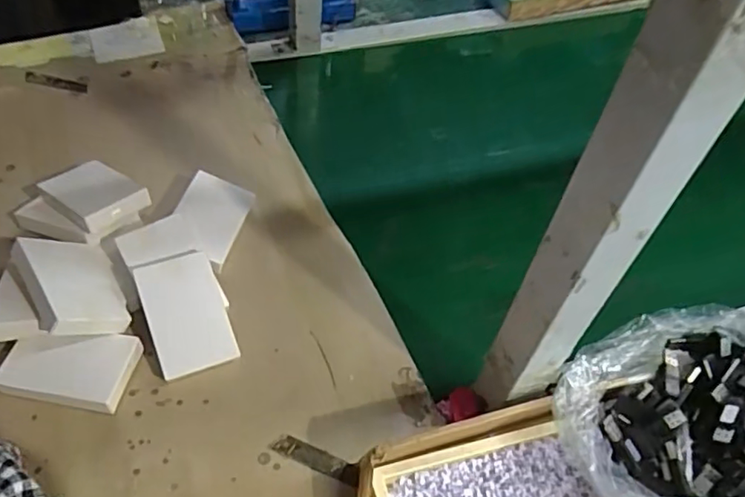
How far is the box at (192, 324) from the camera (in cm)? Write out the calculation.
Endpoints: (169, 258), (203, 371)
True size ≈ 11.4 cm
Apparent size = sqrt((203 - 169)^2 + (371 - 258)^2) = 118 px
Focal length ≈ 580 px
Distance from the camera = focal length * true size / apparent size = 580 * 11.4 / 118 = 56.0 cm
